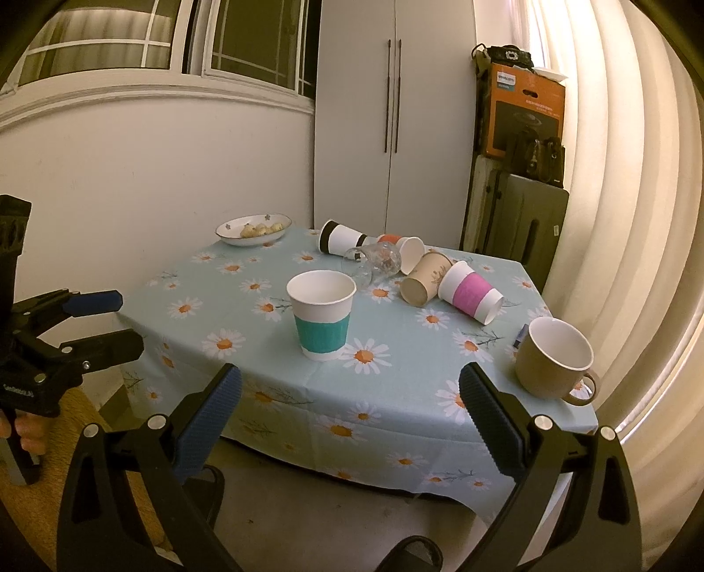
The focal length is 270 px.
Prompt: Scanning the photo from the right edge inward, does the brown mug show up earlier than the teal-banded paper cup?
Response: yes

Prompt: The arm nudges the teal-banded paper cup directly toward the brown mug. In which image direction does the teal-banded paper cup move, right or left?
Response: right

